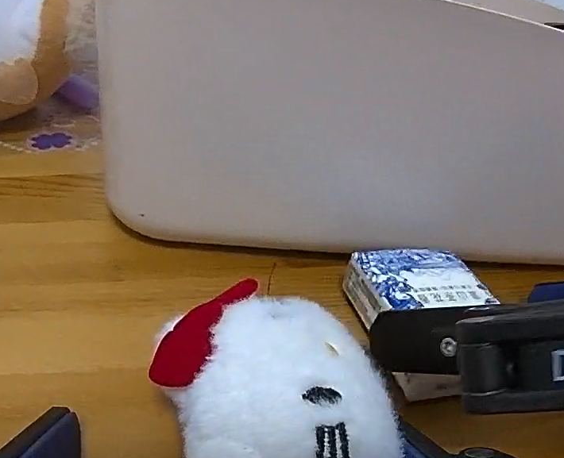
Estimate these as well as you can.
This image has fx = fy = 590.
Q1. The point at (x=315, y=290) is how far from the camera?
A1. 24.0 cm

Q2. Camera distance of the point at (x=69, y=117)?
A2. 36.5 cm

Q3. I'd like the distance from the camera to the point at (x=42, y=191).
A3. 27.8 cm

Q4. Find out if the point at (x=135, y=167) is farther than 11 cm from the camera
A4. yes

